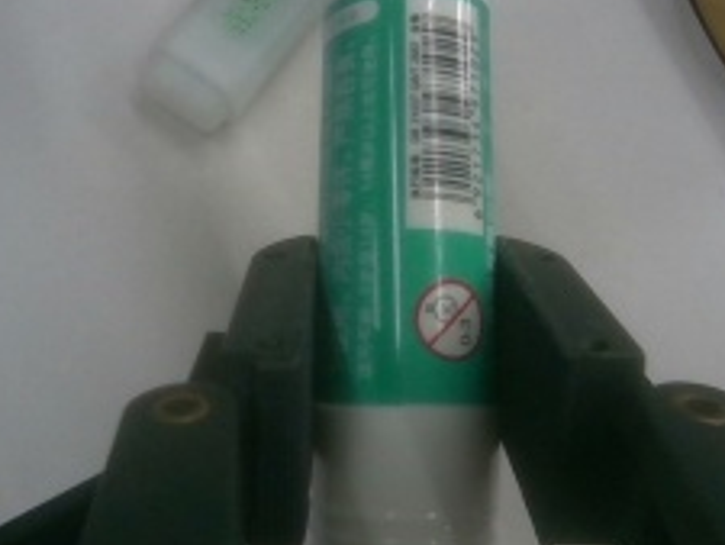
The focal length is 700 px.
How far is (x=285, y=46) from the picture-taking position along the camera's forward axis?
0.17 m

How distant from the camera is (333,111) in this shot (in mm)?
85

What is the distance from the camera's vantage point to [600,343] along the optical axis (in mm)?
65

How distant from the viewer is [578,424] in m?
0.06

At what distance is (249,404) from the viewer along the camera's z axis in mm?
63

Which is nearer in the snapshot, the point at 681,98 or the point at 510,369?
the point at 510,369

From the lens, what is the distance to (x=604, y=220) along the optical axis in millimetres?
199

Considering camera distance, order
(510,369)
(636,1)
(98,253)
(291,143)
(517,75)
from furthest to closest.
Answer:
(636,1), (517,75), (291,143), (98,253), (510,369)

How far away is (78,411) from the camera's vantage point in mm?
143

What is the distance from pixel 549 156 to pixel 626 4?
0.07m

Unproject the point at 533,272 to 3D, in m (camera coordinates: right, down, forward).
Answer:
(0.019, 0.000, 0.079)

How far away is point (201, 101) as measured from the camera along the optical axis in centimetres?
15.8

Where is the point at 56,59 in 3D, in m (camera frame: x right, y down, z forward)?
(-0.072, -0.050, 0.161)

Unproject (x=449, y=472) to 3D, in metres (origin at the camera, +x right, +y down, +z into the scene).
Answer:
(0.009, 0.021, 0.074)

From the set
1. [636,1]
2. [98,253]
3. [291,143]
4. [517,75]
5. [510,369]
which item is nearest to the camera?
[510,369]

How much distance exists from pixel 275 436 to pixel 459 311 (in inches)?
1.01

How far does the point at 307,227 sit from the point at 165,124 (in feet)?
0.14

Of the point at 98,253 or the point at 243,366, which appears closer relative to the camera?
the point at 243,366

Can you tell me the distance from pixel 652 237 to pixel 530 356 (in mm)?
148

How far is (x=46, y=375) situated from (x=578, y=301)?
0.11 metres

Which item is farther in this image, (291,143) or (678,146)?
(678,146)

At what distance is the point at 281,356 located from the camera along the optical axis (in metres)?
0.06

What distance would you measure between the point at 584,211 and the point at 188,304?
0.11m
